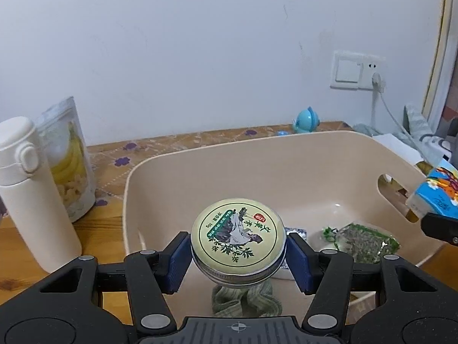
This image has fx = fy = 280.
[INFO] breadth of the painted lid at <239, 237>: 0.045 m
